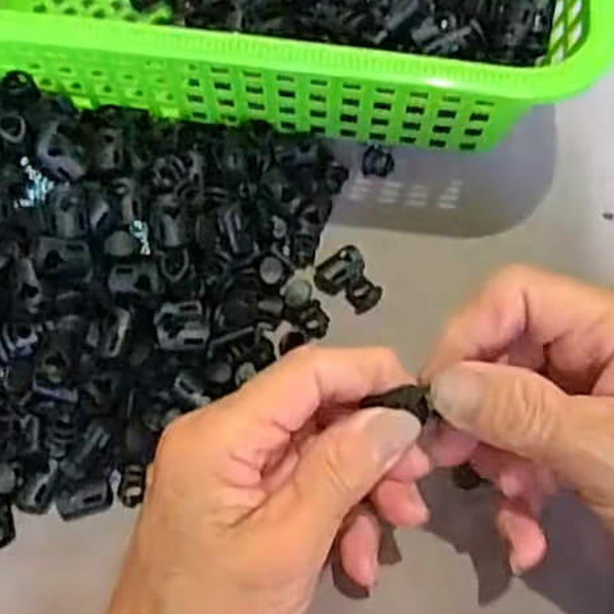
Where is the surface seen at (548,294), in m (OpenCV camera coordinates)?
(0.072, -0.004, 0.250)

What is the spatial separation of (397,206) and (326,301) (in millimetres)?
58

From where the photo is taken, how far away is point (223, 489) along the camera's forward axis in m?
0.234

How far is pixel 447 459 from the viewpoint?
0.860 ft

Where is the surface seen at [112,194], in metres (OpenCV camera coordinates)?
(-0.074, -0.043, 0.322)

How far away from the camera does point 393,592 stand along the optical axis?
286 mm

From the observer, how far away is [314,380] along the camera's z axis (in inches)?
9.88

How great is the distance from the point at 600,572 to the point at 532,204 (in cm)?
15.6

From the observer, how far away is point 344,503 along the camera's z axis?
243mm

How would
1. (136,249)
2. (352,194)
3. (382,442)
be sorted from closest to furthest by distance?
1. (382,442)
2. (136,249)
3. (352,194)

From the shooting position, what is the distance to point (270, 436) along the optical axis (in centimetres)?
24.5

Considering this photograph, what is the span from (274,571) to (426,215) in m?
0.190

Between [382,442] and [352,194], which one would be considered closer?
[382,442]

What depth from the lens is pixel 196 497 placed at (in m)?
0.234

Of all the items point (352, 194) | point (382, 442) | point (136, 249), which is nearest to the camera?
point (382, 442)

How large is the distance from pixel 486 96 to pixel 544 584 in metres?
0.180

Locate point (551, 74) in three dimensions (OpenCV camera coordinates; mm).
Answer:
(92, -87, 311)

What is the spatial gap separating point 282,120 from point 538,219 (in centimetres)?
11.9

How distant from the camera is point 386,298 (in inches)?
13.85

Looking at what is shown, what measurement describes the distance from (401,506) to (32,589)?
141mm

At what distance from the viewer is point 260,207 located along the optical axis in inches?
13.57

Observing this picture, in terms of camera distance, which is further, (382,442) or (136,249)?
(136,249)
